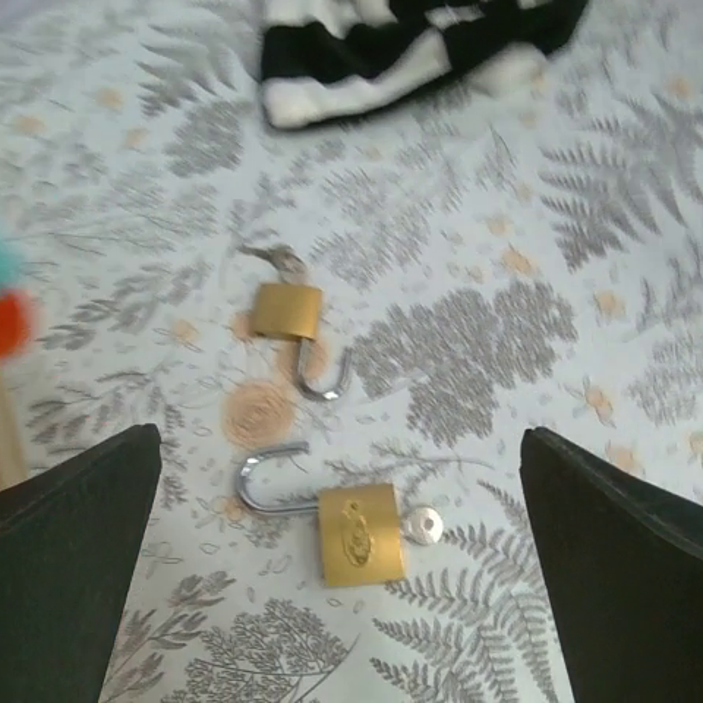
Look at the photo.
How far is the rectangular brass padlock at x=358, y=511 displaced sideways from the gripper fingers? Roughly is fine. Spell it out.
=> Right by six millimetres.
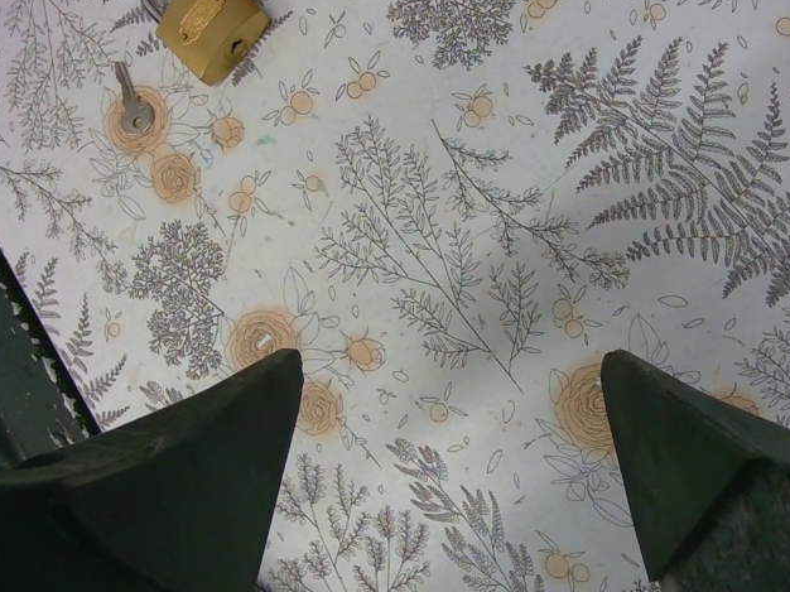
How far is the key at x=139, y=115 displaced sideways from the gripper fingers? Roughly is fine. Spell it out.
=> Left by one hundred seventy-four millimetres.
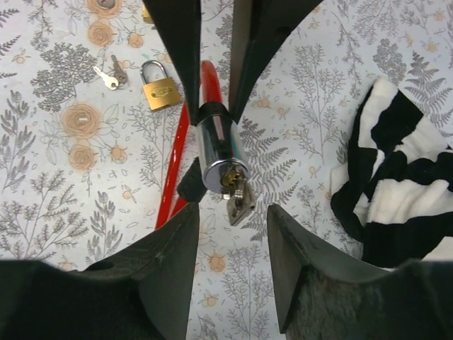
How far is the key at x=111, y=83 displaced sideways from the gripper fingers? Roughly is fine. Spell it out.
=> Left by one hundred forty-two millimetres.
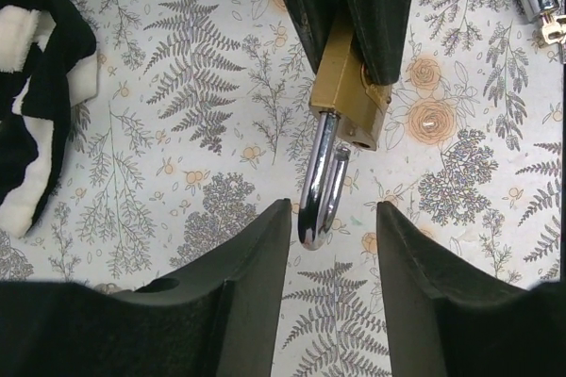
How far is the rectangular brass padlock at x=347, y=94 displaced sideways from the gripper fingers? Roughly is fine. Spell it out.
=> Right by five millimetres.
